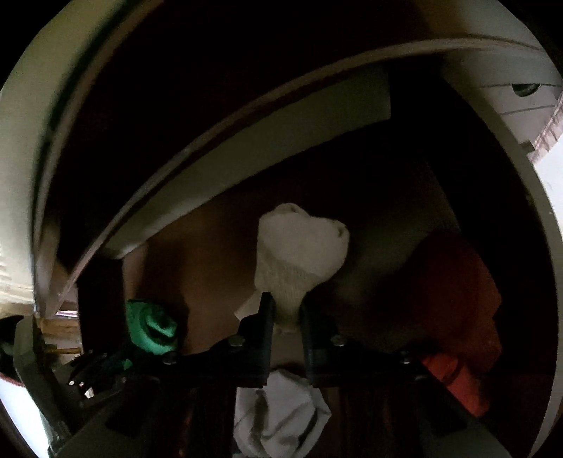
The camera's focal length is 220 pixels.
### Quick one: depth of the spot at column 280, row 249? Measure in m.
0.114

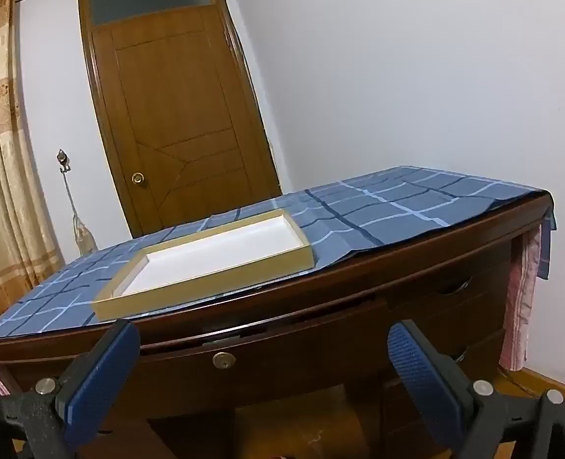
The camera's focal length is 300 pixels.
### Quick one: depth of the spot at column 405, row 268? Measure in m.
0.405

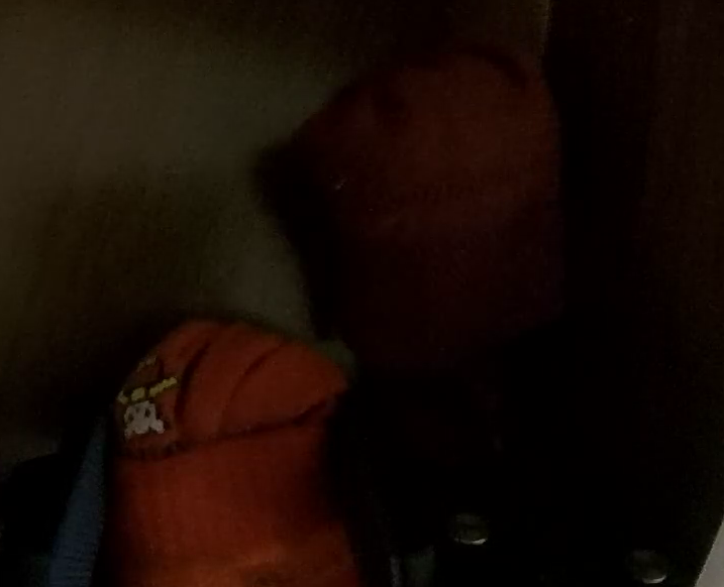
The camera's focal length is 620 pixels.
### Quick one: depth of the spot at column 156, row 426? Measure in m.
0.093

